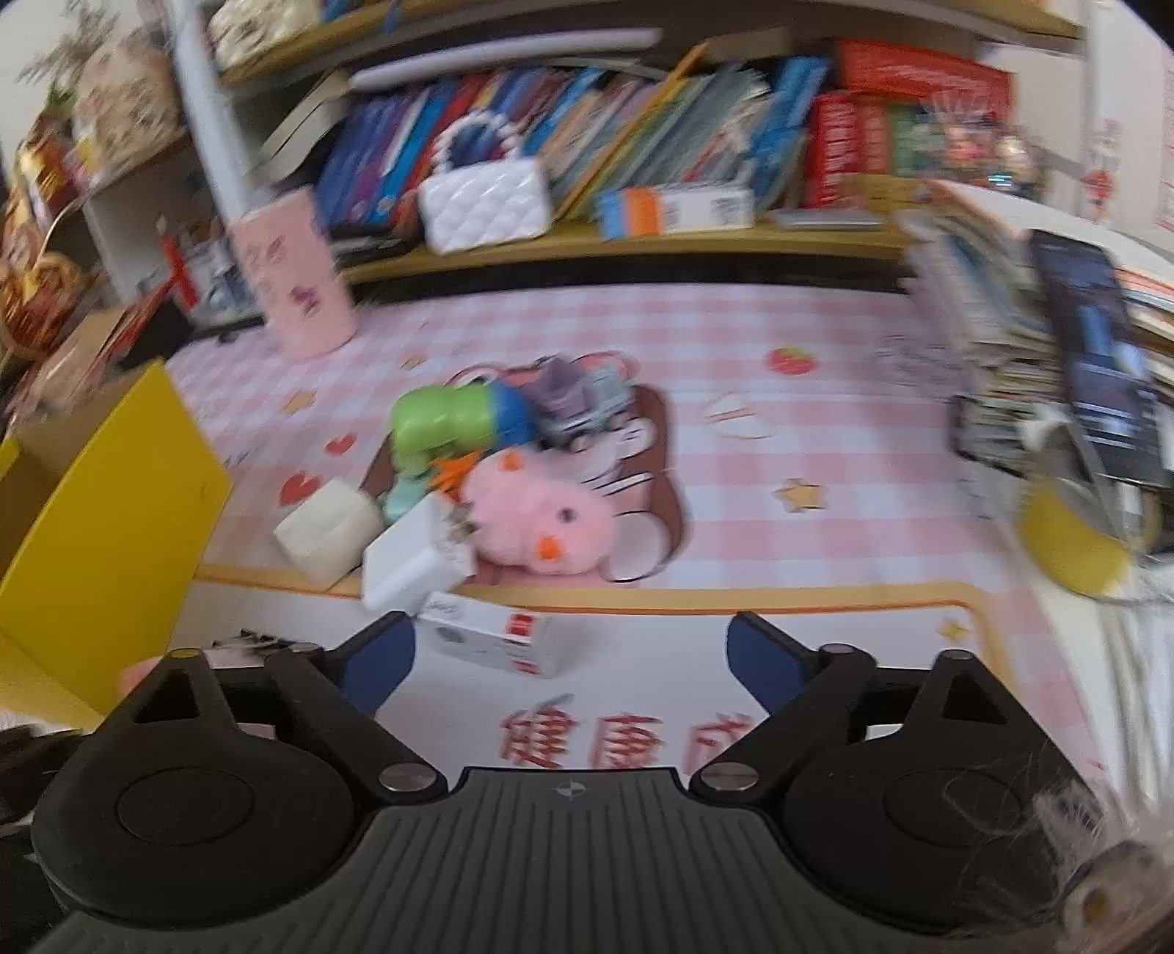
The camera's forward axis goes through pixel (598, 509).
Compute the position of the pink plush toy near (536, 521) relative to the camera in centimeters. Axis convention: x forward, y left, z up. (24.6, 1.4, -1.5)
